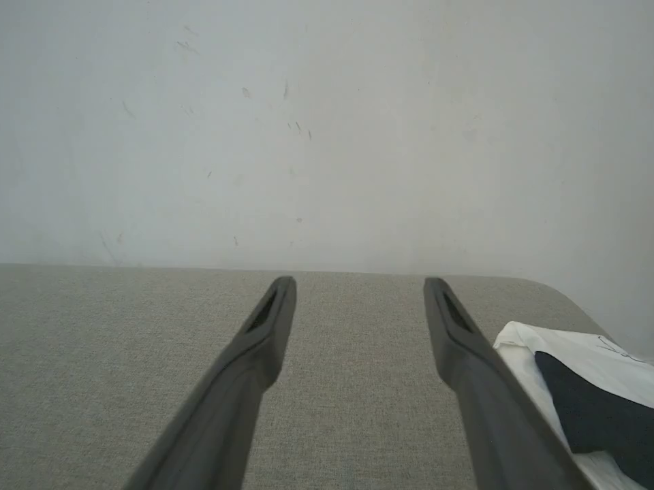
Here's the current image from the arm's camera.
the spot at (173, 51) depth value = 52.1 cm
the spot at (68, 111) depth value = 58.0 cm
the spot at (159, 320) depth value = 39.2 cm
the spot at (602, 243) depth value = 58.5 cm
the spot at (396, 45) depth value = 48.4 cm
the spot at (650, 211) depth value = 54.9 cm
